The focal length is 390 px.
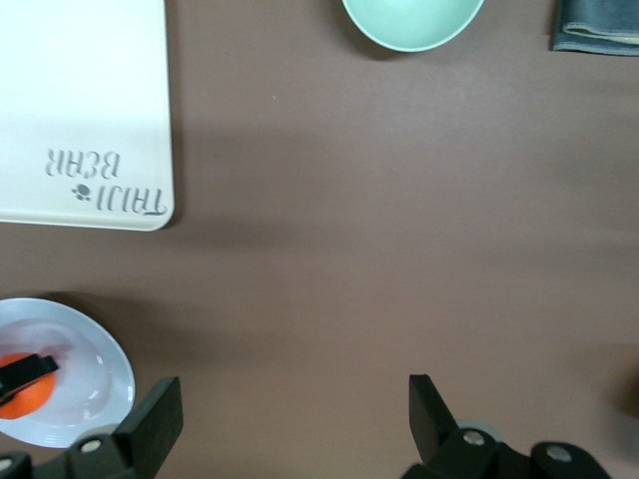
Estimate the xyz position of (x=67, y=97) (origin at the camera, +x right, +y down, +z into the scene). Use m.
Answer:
(-0.271, -0.154, 0.408)

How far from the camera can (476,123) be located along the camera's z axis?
413 millimetres

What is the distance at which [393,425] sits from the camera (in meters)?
0.536

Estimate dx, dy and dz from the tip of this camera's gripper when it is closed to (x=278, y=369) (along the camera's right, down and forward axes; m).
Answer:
(-0.047, 0.111, 0.347)

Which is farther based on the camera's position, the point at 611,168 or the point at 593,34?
the point at 611,168

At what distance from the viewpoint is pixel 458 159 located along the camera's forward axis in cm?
42.5

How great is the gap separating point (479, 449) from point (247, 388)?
468mm

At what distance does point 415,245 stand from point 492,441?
1.189ft

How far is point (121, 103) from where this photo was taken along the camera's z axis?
16.13 inches

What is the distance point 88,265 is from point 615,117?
62.4 cm

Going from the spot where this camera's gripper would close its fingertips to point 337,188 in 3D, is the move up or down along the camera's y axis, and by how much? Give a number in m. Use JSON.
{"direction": "up", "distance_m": 0.119}

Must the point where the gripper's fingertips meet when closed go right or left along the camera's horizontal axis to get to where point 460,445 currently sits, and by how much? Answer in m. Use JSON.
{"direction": "right", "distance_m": 0.048}

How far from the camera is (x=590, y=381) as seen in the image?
510 millimetres

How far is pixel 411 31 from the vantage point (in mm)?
363

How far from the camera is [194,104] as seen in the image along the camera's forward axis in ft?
1.347

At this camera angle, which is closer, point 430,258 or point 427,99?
point 427,99

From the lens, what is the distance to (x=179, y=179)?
43.6cm

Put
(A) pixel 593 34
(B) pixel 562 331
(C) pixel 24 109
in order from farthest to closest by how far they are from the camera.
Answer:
(B) pixel 562 331 → (C) pixel 24 109 → (A) pixel 593 34

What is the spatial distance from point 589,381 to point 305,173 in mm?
466

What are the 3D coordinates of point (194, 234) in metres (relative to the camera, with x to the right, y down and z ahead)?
(-0.150, -0.008, 0.455)

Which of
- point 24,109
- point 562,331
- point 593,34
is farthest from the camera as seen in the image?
point 562,331

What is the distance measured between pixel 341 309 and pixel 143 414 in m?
0.374

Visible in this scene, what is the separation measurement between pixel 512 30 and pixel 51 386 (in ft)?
2.195

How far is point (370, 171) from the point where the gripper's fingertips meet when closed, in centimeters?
30.6

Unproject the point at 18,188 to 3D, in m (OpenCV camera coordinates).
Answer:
(-0.347, -0.061, 0.437)

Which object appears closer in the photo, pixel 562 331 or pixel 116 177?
pixel 116 177

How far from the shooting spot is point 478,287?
18.55 inches
